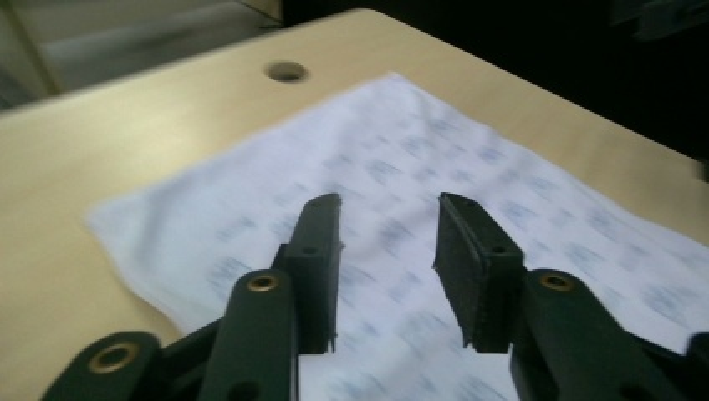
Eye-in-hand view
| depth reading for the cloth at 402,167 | 334 mm. |
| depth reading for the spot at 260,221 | 273 mm. |
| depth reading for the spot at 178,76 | 388 mm. |
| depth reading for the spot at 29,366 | 190 mm. |
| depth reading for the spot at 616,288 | 275 mm. |
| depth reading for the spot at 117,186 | 277 mm. |
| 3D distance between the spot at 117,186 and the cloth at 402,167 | 234 mm. |
